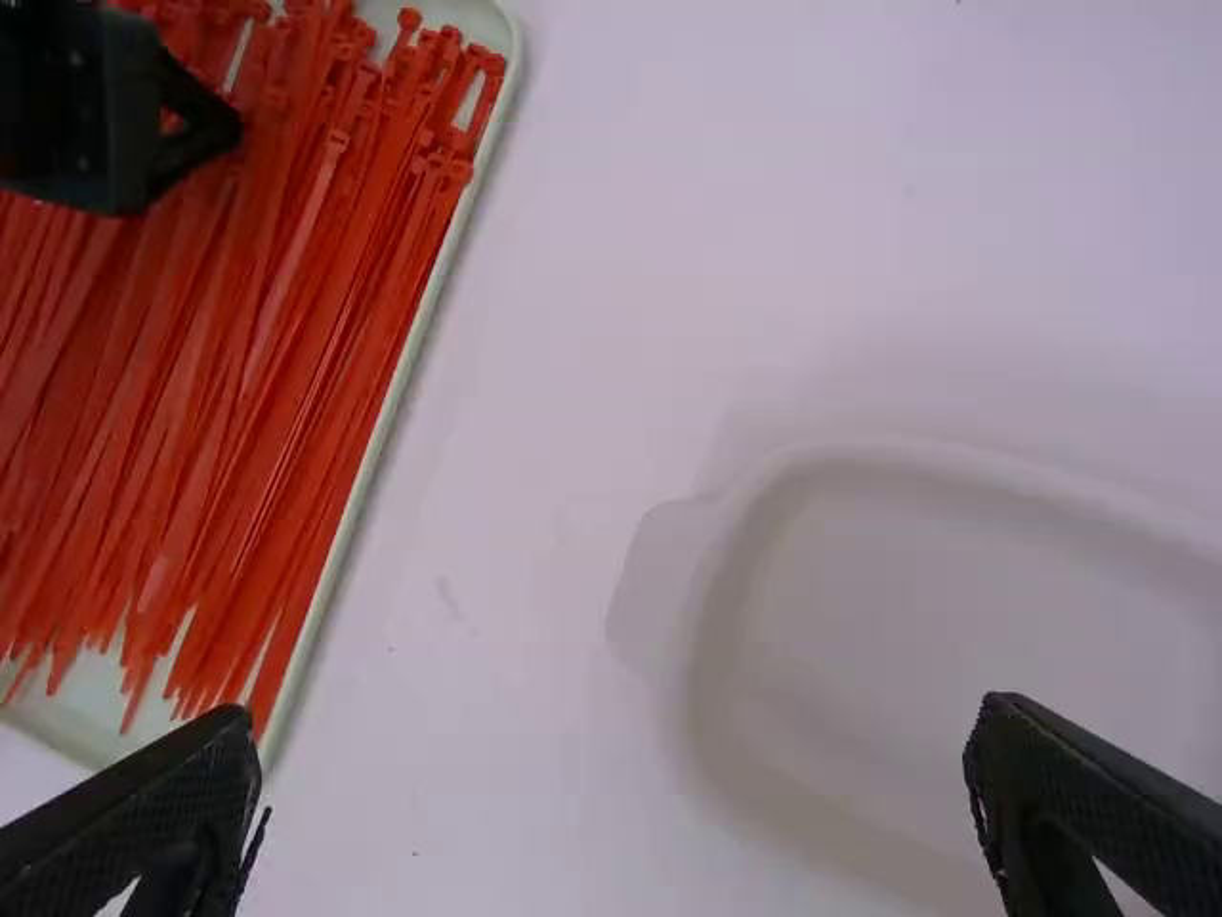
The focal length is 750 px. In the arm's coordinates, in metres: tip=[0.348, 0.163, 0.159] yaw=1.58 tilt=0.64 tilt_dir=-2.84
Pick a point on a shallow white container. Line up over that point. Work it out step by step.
Shallow white container: at (659, 553)
Spot straight below the gripper: (726, 637)
Gap right in the picture ≈ -0.019 m
Gap up in the picture ≈ 0.030 m
Picture right, in the arm's axes = (cos(yaw), sin(yaw)) = (cos(1.58), sin(1.58)) = (-0.009, 1.000)
Picture up, in the arm's axes = (-sin(yaw), cos(yaw)) = (-1.000, -0.009)
Move = gap right × picture right + gap up × picture up = -0.019 × (-0.009, 1.000) + 0.030 × (-1.000, -0.009) = (-0.030, -0.019) m
Target = tip + move = (0.348, 0.163) + (-0.030, -0.019) = (0.318, 0.144) m
Distance to move = √((-0.030)² + (-0.019)²) = 0.036 m
Already lined up (within 0.02 m)? 0.036 ≥ 0.02, so no
